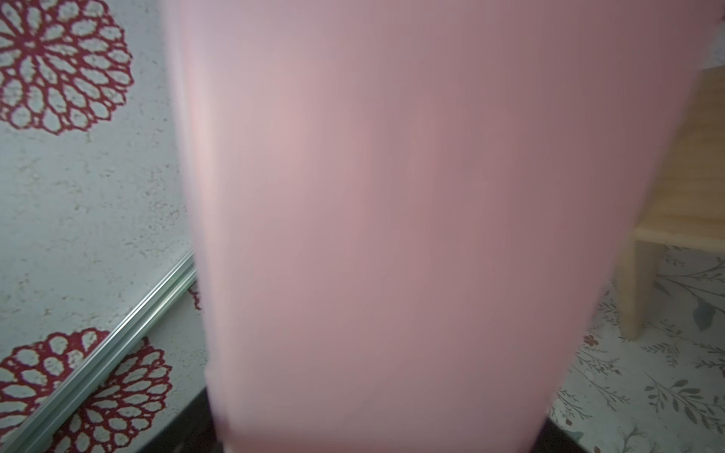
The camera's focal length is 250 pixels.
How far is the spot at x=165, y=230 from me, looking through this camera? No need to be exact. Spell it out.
Three hundred seventy millimetres.

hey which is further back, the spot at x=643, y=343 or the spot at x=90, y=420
The spot at x=90, y=420.

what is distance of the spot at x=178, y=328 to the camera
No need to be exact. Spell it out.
Four hundred five millimetres.

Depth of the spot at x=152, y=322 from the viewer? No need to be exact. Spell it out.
Three hundred sixty-three millimetres.

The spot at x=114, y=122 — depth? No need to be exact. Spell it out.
Three hundred nineteen millimetres.

